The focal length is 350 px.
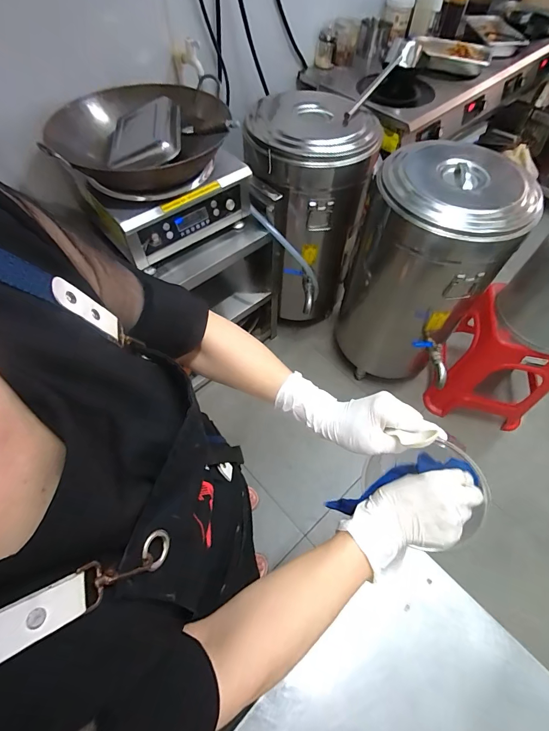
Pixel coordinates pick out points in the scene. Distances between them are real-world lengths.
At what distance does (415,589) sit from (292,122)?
1.211 m

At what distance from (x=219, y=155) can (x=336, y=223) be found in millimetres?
429

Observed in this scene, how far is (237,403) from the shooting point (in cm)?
148.1

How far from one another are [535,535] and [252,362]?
1.349 m

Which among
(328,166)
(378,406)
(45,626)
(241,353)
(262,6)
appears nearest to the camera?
(45,626)

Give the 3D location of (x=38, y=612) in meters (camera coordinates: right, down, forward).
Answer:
(-0.121, 0.127, 0.182)

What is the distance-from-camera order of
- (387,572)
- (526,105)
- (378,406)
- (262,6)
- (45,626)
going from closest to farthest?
(45,626) < (378,406) < (387,572) < (262,6) < (526,105)

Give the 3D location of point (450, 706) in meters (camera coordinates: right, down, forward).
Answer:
(0.226, 0.439, 0.455)

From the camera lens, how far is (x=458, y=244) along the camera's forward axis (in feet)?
2.947

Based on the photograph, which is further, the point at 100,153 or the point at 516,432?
the point at 516,432

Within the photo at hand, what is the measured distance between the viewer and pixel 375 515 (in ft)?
1.274

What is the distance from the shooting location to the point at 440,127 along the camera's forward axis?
133.9cm

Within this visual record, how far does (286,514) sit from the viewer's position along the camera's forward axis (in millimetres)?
1237

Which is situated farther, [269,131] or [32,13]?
[32,13]

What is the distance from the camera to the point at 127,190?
909mm

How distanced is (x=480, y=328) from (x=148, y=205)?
3.762ft

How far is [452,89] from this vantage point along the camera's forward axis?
1.325m

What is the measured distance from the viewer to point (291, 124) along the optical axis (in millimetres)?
1054

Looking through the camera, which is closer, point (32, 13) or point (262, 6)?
point (262, 6)

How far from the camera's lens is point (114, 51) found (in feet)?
4.956

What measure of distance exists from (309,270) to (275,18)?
2.869 feet

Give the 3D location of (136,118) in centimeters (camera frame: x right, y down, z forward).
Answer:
(-39.1, -70.1, 100.5)

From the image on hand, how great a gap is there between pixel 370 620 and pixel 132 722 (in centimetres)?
34.6
